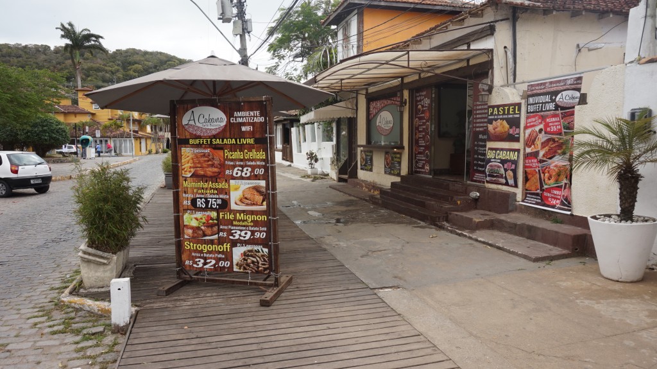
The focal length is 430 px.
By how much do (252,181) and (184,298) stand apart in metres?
1.48

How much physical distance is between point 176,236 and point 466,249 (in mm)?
4247

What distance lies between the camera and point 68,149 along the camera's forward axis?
137 feet

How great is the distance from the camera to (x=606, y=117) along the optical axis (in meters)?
5.91

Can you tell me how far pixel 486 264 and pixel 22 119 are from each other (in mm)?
22341

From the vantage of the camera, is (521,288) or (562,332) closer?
(562,332)

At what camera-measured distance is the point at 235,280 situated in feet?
16.3

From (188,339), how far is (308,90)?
3.28 meters

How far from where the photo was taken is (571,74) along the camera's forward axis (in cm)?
630

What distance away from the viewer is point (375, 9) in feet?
54.9

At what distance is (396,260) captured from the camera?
241 inches

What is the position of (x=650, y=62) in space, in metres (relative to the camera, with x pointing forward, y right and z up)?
(5.30, 4.01, 1.51)

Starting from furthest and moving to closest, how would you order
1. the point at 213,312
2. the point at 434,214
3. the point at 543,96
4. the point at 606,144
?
the point at 434,214 > the point at 543,96 > the point at 606,144 > the point at 213,312

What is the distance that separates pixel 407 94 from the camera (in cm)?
1128

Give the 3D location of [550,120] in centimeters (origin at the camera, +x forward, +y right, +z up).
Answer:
(675, 352, 102)

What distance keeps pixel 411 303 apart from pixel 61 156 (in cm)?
3946

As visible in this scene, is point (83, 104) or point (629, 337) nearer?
point (629, 337)

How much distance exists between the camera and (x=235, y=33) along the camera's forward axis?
52.9 feet

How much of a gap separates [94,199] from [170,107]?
144 centimetres

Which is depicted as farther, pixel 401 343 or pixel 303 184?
pixel 303 184

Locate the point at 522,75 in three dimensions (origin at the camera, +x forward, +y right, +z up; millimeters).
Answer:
(7785, 3544, 1991)

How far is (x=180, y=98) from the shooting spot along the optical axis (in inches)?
274

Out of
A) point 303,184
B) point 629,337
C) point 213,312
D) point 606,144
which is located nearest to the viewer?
point 629,337
